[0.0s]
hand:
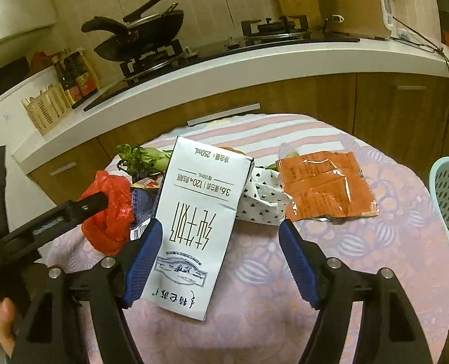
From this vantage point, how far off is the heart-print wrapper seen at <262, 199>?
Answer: 17.1 centimeters
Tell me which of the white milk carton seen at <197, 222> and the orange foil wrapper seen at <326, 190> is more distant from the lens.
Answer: The orange foil wrapper
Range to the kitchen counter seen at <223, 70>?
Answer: 30.2 centimeters
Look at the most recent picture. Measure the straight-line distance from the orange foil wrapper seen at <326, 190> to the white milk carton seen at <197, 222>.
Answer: 13.7 centimeters
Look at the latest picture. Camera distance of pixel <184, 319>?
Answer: 15.1 centimeters
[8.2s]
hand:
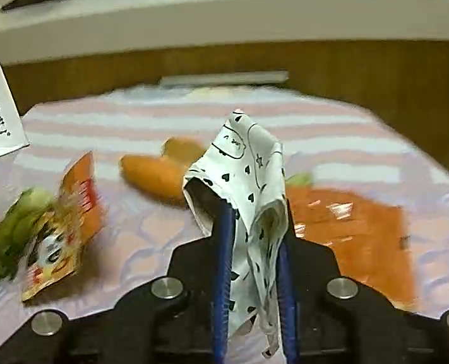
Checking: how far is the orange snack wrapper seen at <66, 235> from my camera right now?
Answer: 26.2 centimeters
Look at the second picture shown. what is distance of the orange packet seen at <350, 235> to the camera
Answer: 23.7 centimeters
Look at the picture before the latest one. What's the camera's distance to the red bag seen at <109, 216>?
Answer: 17.3 centimeters
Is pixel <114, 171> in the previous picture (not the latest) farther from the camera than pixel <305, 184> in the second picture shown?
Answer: Yes
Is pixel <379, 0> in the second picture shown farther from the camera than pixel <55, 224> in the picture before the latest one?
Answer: Yes
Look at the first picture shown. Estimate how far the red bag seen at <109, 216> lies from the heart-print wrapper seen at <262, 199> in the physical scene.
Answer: 14.8 centimeters
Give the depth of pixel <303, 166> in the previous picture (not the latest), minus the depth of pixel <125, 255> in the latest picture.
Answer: -6.7 centimeters
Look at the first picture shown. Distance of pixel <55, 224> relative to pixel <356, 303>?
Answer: 25.9 centimeters
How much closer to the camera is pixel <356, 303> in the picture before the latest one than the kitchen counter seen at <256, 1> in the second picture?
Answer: 22.8 centimeters
